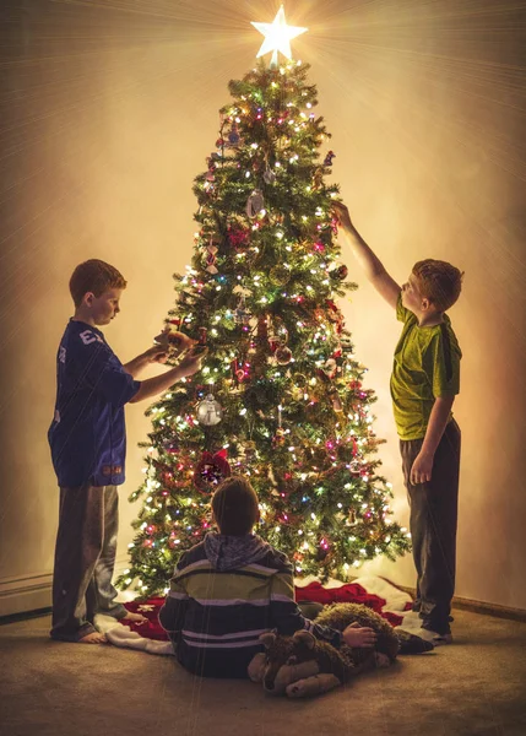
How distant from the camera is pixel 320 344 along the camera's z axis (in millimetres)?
4191

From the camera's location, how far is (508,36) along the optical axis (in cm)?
481

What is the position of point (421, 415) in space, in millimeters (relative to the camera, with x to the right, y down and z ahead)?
(761, 227, 4117)

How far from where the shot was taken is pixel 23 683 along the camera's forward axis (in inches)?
127

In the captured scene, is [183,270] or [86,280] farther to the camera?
[183,270]

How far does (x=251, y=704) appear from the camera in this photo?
3016 mm

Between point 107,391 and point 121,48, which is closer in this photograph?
point 107,391

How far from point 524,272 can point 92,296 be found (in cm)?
229

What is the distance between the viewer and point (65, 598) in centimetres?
388

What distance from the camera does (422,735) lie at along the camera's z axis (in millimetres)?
2723

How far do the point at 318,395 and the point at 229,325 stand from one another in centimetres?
57

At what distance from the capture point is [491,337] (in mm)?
4773

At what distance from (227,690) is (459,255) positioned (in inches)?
112

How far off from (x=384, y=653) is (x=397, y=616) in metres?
0.81

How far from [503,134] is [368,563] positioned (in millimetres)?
2661

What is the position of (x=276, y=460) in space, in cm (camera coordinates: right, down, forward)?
(6, 45, 412)

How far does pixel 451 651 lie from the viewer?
3719 millimetres

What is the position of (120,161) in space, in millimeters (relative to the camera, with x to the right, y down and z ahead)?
(-861, -1251, 5184)

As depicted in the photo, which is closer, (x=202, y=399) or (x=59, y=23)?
(x=202, y=399)

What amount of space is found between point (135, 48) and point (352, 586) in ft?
11.3

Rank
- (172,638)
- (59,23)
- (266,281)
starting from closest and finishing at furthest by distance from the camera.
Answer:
(172,638) → (266,281) → (59,23)

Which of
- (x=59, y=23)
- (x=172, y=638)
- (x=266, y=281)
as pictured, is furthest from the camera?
(x=59, y=23)

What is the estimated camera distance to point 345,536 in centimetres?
434
